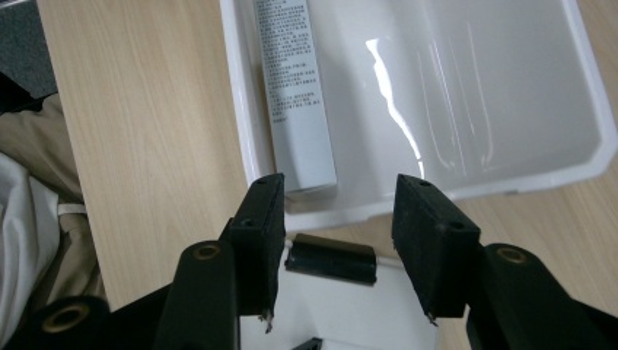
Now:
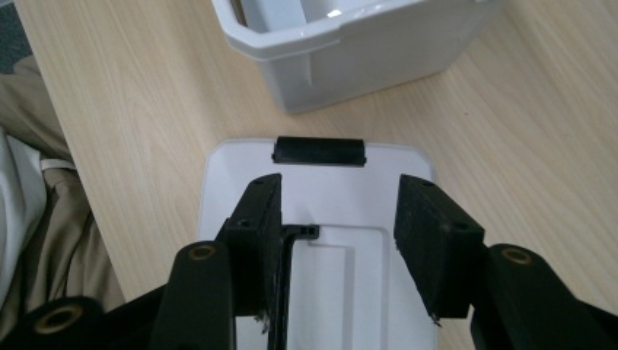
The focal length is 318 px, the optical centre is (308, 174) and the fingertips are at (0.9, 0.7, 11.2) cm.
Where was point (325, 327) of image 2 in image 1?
out of view
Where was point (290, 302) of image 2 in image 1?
out of view
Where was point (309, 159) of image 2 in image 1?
[321, 271]
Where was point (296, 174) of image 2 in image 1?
[307, 283]
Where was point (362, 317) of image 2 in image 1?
out of view
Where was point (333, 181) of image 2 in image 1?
[342, 296]
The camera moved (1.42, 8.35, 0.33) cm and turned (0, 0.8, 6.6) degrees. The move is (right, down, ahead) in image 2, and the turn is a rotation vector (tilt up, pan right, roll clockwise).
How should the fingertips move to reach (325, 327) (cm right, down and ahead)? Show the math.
Same point in image 1: out of view, so can't triangulate
Depth by eye ≈ 22.3 cm
Right of the camera = (x − centre x) × depth / focal length = (325 − 308) × 22.3 / 318 = 1.2 cm
Down from the camera = (y − centre y) × depth / focal length = (327 − 174) × 22.3 / 318 = 10.7 cm
Offset = (right, down, depth) − fingertips = (1.2, 10.7, 22.3) − (0.9, 0.7, 11.2) = (0.3, 10.0, 11.1) cm
Between the fingers? no
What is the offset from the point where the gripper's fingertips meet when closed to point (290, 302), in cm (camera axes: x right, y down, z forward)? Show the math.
Same point in image 1: out of view, so can't triangulate
Depth by eye ≈ 22.4 cm
Right of the camera = (x − centre x) × depth / focal length = (290 − 308) × 22.4 / 318 = -1.3 cm
Down from the camera = (y − centre y) × depth / focal length = (302 − 174) × 22.4 / 318 = 9.0 cm
Offset = (right, down, depth) − fingertips = (-1.3, 9.0, 22.4) − (0.9, 0.7, 11.2) = (-2.2, 8.3, 11.2) cm
Between the fingers? no
